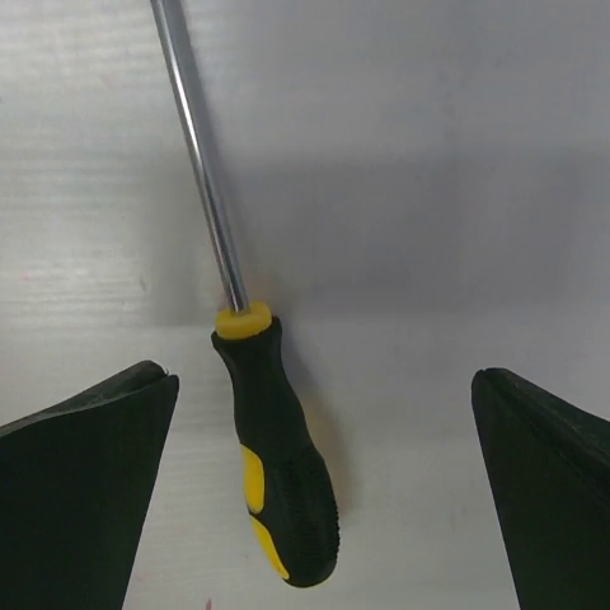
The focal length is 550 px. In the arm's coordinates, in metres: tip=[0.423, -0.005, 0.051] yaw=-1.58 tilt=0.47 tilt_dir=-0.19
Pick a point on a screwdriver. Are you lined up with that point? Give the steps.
Screwdriver: at (285, 470)
Spot straight below the gripper: (314, 321)
Gap right in the picture ~ -0.011 m
Gap up in the picture ~ -0.041 m
Picture right, in the arm's axes = (cos(yaw), sin(yaw)) = (cos(-1.58), sin(-1.58)) = (-0.009, -1.000)
Picture up, in the arm's axes = (-sin(yaw), cos(yaw)) = (1.000, -0.009)
Move = gap right * picture right + gap up * picture up = -0.011 * (-0.009, -1.000) + (-0.041) * (1.000, -0.009) = (-0.041, 0.011) m
Target = tip + move = (0.423, -0.005) + (-0.041, 0.011) = (0.382, 0.006) m
Length of the move = sqrt((-0.041)**2 + 0.011**2) = 0.042 m
Lined up (within 0.02 m)? 0.042 >= 0.02, so no
